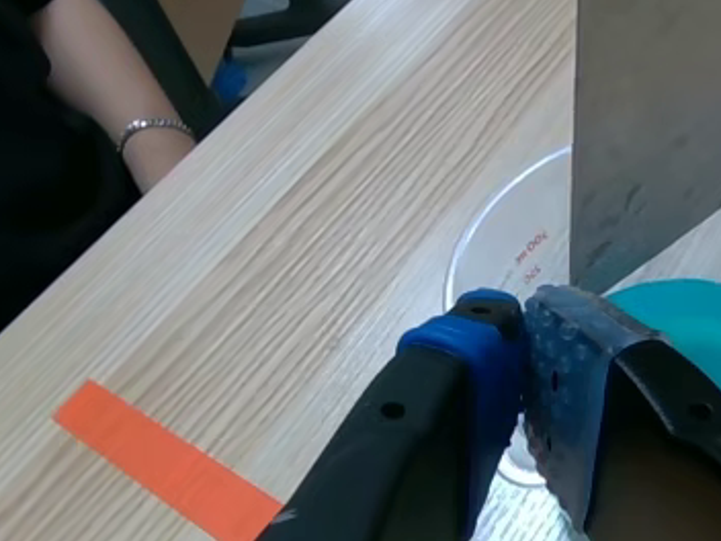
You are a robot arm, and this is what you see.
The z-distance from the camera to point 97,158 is 23 in.
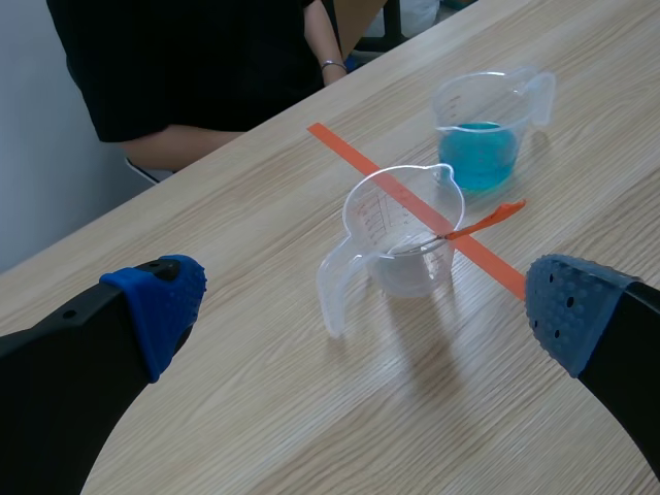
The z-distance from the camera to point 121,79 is 23 in.
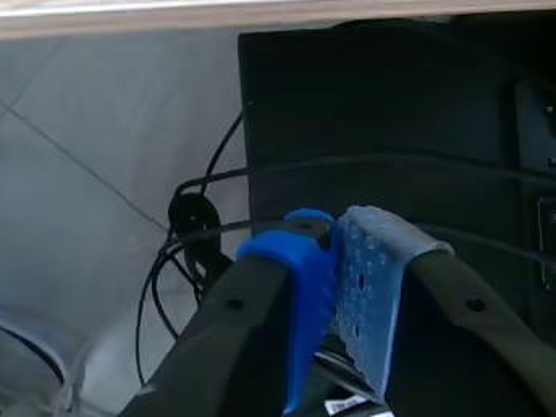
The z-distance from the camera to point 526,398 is 3 in.
